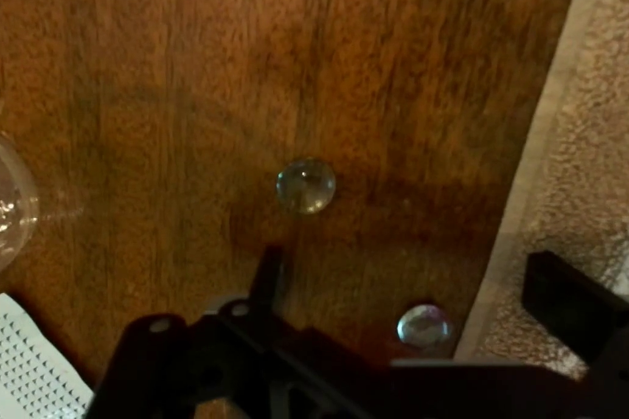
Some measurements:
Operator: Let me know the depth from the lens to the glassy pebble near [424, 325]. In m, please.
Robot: From where the picture was taken, the glassy pebble near [424, 325] is about 0.164 metres away.
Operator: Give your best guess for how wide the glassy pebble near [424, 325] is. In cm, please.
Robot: From the image, the width of the glassy pebble near [424, 325] is estimated at 1.9 centimetres.
